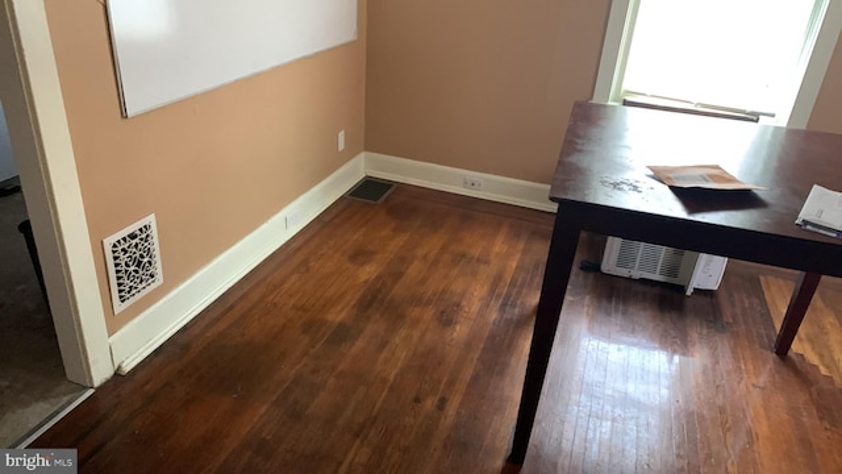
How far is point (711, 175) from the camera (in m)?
1.63
